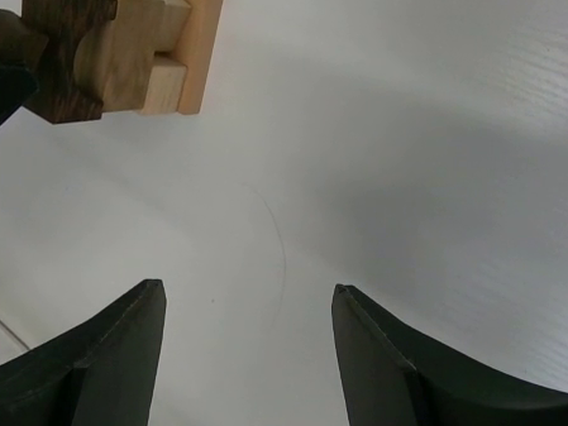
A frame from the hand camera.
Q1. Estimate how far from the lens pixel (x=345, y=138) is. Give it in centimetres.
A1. 26.2 centimetres

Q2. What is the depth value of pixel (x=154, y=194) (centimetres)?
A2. 34.5 centimetres

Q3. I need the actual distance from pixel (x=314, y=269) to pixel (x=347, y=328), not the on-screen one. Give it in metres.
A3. 0.163 metres

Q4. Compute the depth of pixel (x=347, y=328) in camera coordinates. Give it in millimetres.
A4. 127 millimetres

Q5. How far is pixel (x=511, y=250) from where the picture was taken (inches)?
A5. 9.2 inches

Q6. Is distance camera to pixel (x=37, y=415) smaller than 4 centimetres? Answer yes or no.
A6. no

